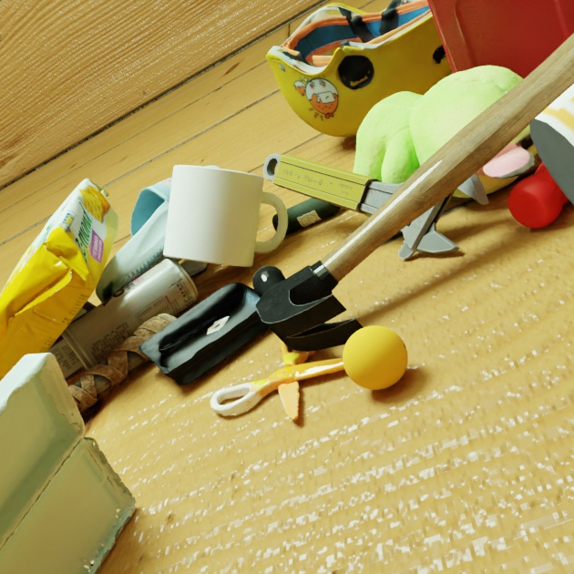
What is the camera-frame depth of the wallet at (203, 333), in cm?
71.8
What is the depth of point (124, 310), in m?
0.808
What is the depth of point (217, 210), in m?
0.797
